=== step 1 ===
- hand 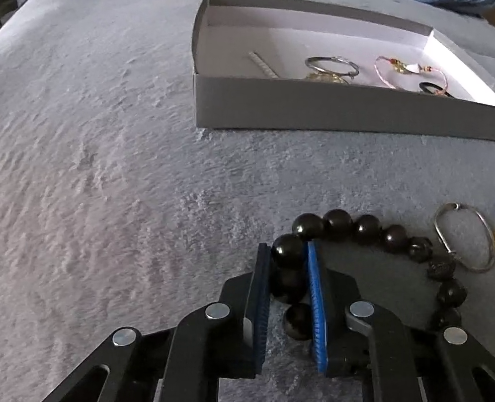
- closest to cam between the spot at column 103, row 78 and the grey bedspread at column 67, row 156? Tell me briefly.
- Going with the grey bedspread at column 67, row 156.
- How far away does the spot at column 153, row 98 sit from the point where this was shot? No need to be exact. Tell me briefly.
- Estimated at 20 cm.
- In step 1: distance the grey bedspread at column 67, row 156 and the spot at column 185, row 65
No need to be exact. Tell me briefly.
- approx 12 cm
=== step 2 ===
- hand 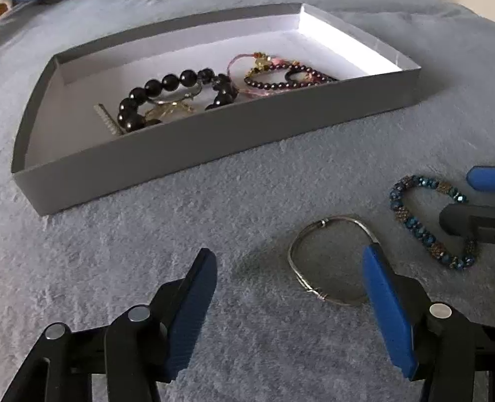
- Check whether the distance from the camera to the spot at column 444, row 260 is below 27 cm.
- Yes
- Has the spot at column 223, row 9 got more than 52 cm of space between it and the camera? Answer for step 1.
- No
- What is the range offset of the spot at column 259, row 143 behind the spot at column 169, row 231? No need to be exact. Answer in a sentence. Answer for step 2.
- That's about 4 cm.
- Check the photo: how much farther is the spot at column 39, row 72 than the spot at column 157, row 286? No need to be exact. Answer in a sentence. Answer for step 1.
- The spot at column 39, row 72 sits 9 cm further back.
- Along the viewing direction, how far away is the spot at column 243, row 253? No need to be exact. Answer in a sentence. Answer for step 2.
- That's 14 cm.
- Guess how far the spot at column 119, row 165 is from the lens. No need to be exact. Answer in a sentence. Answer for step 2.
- I'd estimate 15 cm.
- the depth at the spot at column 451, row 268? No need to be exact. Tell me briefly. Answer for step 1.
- Roughly 12 cm from the viewpoint.
